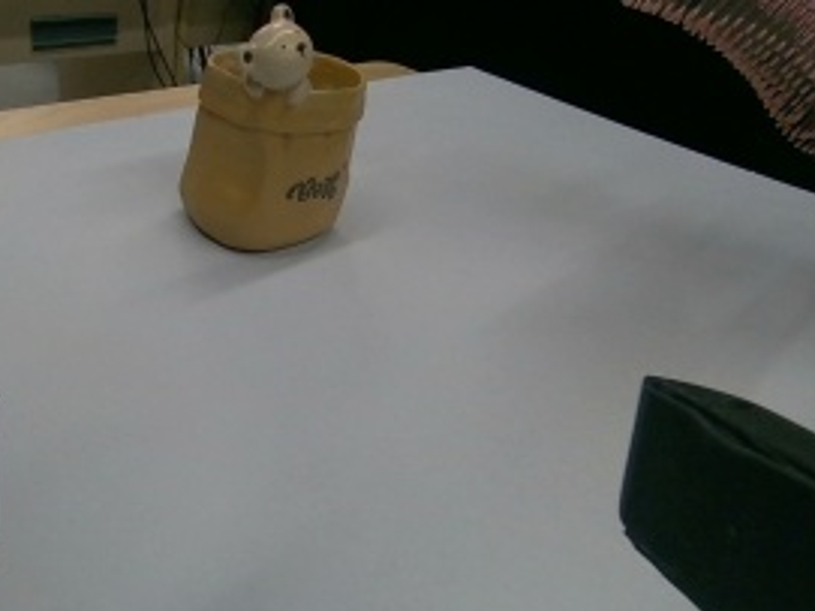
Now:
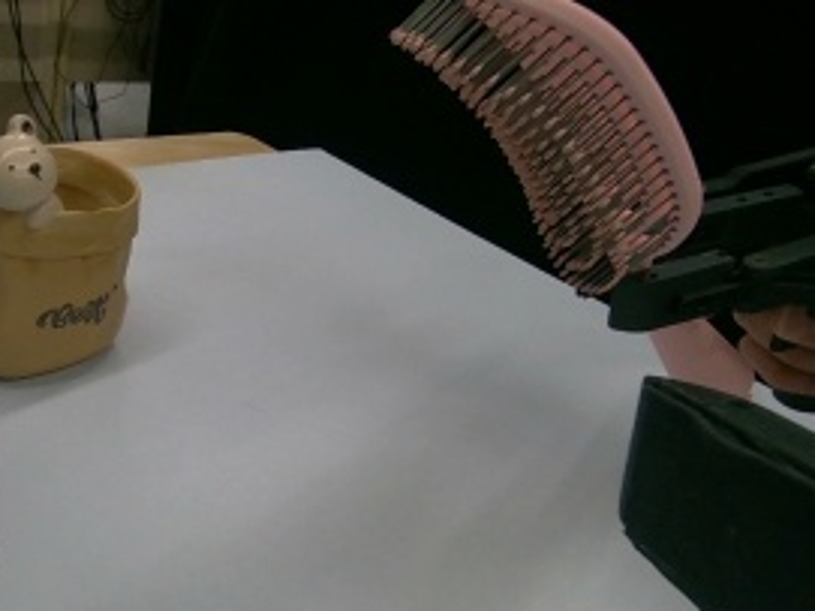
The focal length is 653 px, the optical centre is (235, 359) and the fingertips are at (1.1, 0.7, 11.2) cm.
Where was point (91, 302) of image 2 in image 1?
[328, 178]
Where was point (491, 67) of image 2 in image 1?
out of view
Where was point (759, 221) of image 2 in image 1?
out of view
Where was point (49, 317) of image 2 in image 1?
[296, 190]
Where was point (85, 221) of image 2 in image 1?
[330, 99]
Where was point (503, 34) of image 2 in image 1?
out of view
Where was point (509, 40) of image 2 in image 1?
out of view
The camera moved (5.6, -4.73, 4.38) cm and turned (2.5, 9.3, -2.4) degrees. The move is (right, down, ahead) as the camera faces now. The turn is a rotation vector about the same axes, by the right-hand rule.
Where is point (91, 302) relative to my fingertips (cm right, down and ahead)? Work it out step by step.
Match in image 1: (328, 178)
Lens distortion: small
Without the rotation = (328, 178) rotated by (-2.5, -9.3, 2.4) degrees = (228, 212)
Disparity in x = 228 - 91 = 137 px
Pixels from centre = 228 - 235 = -7 px
Depth = (focal length * move right - pixels from centre * move ahead) / disparity = (653 * 5.6 - (-7) * 4.38) / 137 = (3656.8 - (-30.66)) / 137 = 3687.46 / 137 = 26.9 cm
Right of the camera = (x - centre x) * depth / focal length = (91 - 235) * 26.9 / 653 = -5.9 cm
Down from the camera = (y - centre y) * depth / focal length = (302 - 359) * 26.9 / 653 = -2.3 cm
Offset = (right, down, depth) - fingertips = (-5.9, -2.3, 26.9) - (1.1, 0.7, 11.2) = (-7.0, -3.0, 15.7) cm
Is that point where the fingertips would close? no
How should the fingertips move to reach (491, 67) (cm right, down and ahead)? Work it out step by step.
Match in image 1: out of view, so can't triangulate
Depth by eye ~ 18.8 cm
Right of the camera ~ 7.5 cm
Down from the camera ~ -8.5 cm
Offset = (right, down, depth) - fingertips = (7.5, -8.5, 18.8) - (1.1, 0.7, 11.2) = (6.4, -9.2, 7.6) cm
Is that point where the fingertips would close? no
